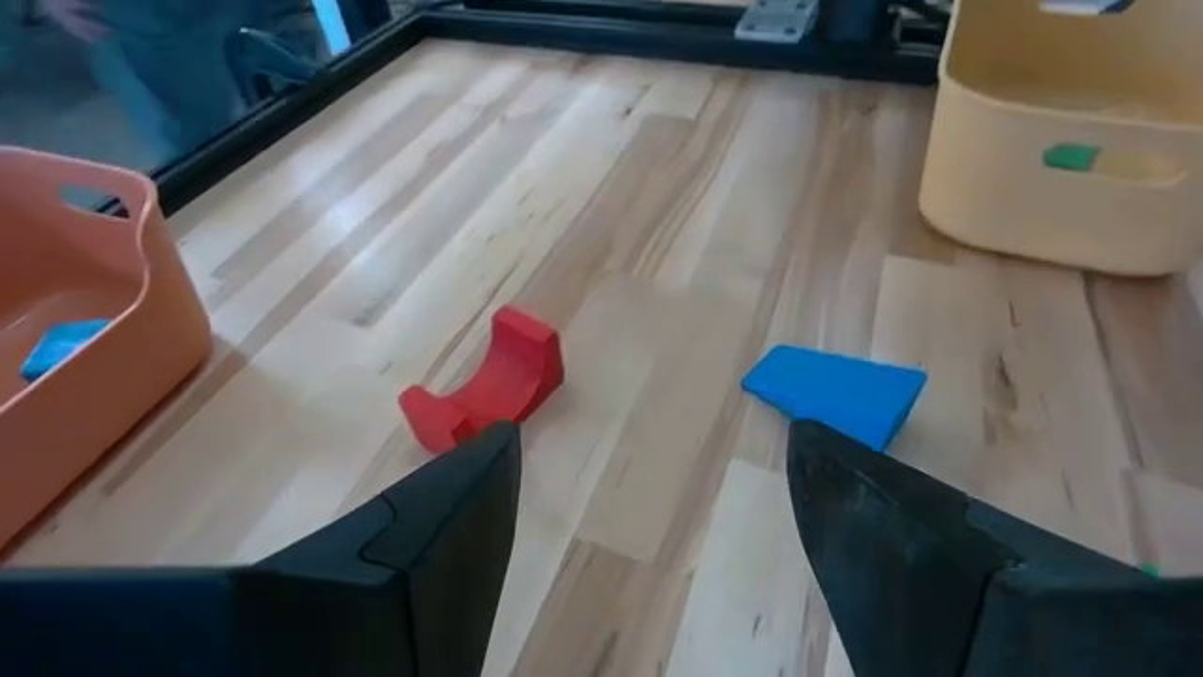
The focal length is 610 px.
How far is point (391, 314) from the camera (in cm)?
29.7
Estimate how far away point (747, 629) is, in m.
0.187
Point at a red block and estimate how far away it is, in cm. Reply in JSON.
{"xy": [515, 378], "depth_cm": 24.9}
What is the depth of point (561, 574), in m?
0.203
